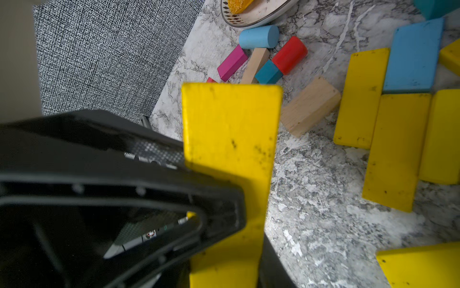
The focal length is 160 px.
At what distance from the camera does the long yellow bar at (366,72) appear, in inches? The camera is separated from the long yellow bar at (366,72) by 6.3 in.
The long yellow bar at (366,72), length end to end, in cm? Lengthwise, the long yellow bar at (366,72) comes in at around 9.3 cm.
